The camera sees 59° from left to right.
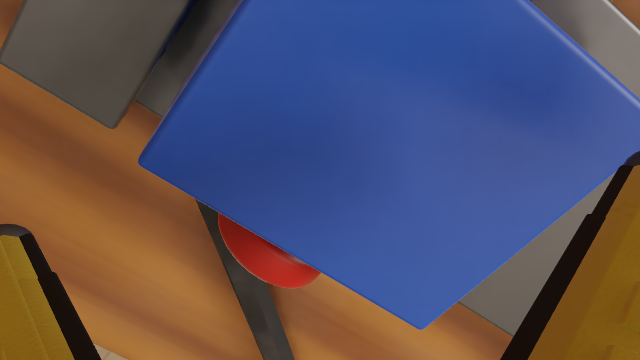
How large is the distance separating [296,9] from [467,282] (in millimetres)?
92

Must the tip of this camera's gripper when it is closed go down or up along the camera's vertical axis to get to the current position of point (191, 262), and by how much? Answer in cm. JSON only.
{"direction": "down", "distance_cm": 2.2}

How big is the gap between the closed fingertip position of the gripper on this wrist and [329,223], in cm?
3.7

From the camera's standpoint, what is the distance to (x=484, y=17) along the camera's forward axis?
12.4 centimetres

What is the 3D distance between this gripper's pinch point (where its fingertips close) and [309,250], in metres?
0.043

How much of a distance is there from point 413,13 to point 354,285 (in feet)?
0.264

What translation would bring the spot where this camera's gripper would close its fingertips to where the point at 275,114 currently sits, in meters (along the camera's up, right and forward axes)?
(0.030, -0.011, 0.020)

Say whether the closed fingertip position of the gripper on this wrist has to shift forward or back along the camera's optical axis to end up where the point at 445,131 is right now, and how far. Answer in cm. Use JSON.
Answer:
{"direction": "forward", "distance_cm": 2.1}

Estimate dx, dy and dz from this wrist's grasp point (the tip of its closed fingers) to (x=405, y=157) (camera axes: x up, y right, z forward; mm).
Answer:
(20, 21, 25)

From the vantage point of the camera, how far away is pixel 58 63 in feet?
0.561

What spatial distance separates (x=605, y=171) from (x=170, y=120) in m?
0.110

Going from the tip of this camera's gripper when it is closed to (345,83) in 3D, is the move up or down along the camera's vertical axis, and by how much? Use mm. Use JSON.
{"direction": "up", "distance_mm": 37}

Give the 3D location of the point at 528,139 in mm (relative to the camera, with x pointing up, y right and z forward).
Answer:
(10, 51, 139)

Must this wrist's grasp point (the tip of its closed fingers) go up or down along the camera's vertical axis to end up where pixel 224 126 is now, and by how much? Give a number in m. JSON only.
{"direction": "up", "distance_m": 0.028}

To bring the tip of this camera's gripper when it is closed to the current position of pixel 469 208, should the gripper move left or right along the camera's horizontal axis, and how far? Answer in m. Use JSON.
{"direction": "right", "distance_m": 0.039}

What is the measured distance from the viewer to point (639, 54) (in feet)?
0.591

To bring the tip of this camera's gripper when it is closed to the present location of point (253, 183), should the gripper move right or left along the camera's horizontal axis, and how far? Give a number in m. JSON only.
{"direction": "left", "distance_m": 0.018}

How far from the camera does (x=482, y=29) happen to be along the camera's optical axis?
12.5 centimetres

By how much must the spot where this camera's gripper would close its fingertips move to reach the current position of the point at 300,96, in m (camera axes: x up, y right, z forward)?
(0.034, -0.005, 0.017)

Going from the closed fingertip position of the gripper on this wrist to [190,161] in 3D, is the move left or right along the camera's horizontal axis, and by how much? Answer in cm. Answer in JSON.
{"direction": "left", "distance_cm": 3.4}
